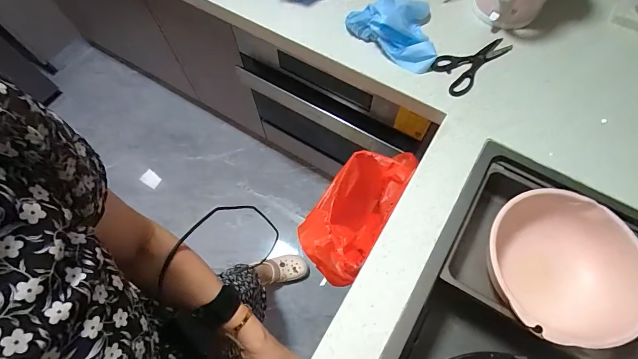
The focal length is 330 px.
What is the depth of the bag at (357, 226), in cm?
79.9
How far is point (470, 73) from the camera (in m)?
0.760
